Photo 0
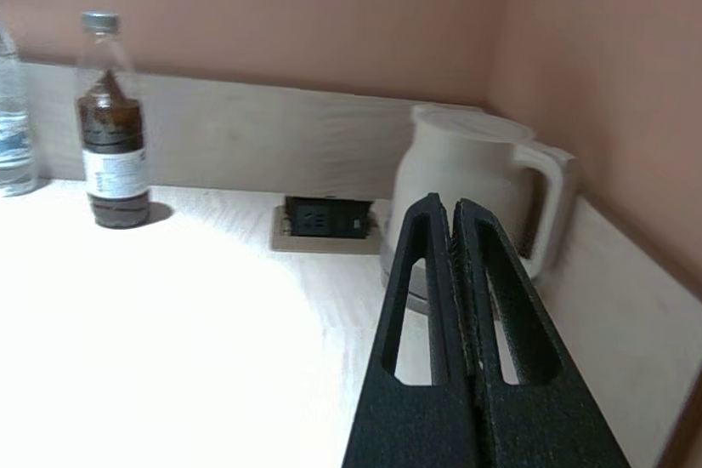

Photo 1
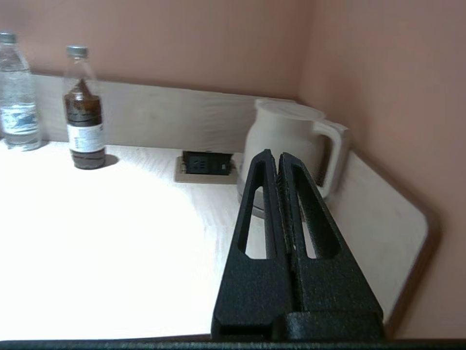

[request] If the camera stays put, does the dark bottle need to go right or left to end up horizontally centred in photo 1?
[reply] right
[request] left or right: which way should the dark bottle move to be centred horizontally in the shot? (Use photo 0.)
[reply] right
